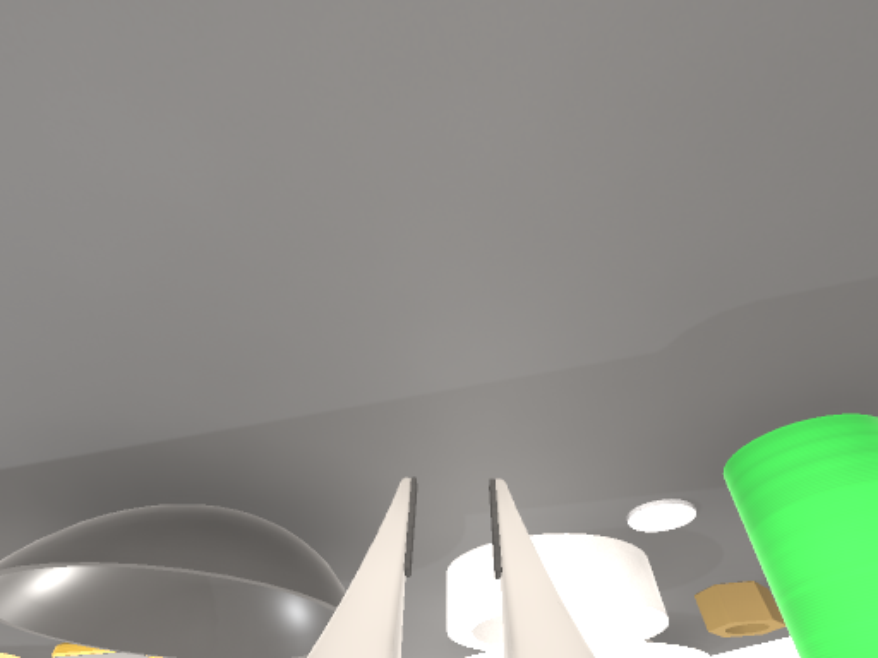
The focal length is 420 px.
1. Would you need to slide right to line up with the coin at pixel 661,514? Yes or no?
yes
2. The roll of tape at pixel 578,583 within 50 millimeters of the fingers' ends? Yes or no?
no
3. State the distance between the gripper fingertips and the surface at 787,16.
113 millimeters
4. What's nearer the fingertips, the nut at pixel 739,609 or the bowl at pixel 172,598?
the bowl
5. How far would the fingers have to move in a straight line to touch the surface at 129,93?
108 millimeters
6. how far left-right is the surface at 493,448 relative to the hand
right 13 millimeters
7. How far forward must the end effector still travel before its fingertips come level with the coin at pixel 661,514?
16 millimeters
